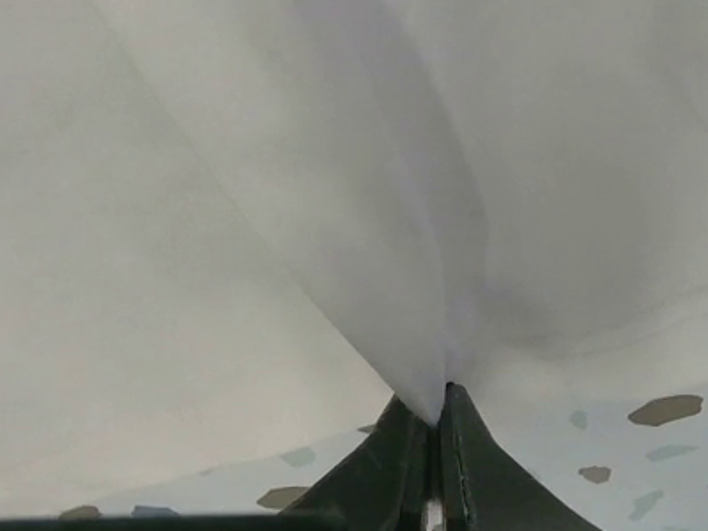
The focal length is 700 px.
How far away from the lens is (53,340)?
18.2 cm

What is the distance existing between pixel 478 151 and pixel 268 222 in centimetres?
4.7

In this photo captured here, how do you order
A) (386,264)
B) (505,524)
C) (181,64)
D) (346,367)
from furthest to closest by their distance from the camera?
(346,367)
(386,264)
(181,64)
(505,524)

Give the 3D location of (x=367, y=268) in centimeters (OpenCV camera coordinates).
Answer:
(0.3, 0.1, 15.5)

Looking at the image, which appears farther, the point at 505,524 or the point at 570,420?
the point at 570,420

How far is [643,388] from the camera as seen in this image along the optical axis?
0.177 meters

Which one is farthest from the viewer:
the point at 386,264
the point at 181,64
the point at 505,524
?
the point at 386,264

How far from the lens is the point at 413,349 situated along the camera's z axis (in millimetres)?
158

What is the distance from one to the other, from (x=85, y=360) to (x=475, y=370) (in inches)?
3.93

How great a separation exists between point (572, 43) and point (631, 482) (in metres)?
0.145

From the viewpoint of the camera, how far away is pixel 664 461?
199 mm

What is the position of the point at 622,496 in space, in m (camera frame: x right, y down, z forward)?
(0.087, 0.075, 0.212)

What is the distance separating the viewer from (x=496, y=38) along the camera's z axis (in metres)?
0.124

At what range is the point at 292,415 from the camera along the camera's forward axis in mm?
196

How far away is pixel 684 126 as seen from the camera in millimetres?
131

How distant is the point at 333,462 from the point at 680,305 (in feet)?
0.365

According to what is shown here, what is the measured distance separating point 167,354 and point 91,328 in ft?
0.062

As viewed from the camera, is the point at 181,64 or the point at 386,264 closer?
the point at 181,64

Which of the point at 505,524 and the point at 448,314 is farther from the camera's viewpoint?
the point at 448,314

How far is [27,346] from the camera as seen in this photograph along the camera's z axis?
18.4cm

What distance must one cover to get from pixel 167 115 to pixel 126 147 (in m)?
0.012

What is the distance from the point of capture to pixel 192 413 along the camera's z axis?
0.198 metres

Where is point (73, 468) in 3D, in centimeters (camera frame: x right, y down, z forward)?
(-8.5, 6.2, 21.8)
